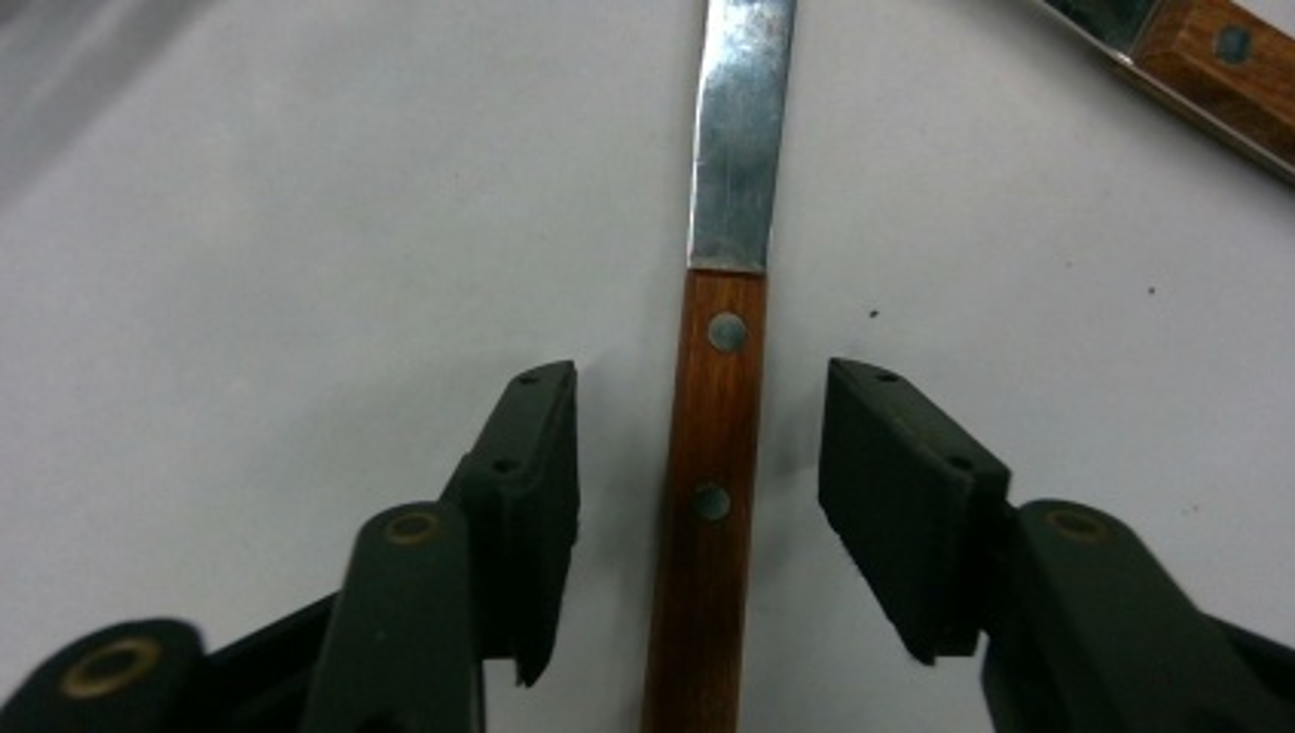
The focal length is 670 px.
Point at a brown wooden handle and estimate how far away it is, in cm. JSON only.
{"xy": [694, 652], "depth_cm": 9.9}
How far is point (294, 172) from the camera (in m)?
0.113
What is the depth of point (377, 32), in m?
0.112
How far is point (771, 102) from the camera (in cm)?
11.3
